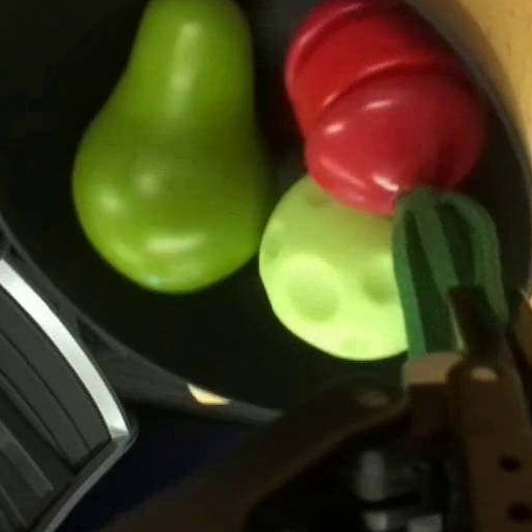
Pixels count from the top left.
What width must the gripper clear to close on the green pear located at column 172, row 174? Tell me briefly.
=> Somewhere near 5.4 cm.
At what distance from the camera does the green pear located at column 172, row 174 appear? Tell me briefly.
=> I'd say 21.9 cm.
how long the green pear located at column 172, row 174 is? Tell me briefly.
=> Roughly 8.4 cm at its longest.
